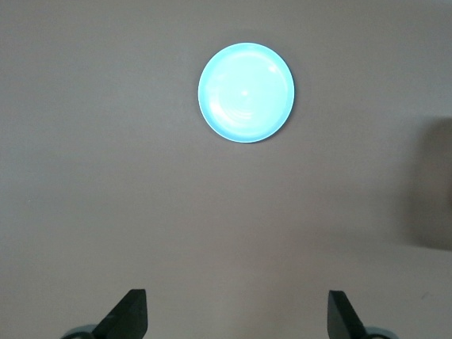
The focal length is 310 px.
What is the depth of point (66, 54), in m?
0.620
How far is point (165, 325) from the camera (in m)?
0.695
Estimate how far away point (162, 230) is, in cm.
65.9
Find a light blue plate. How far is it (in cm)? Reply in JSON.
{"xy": [246, 91], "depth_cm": 59.5}
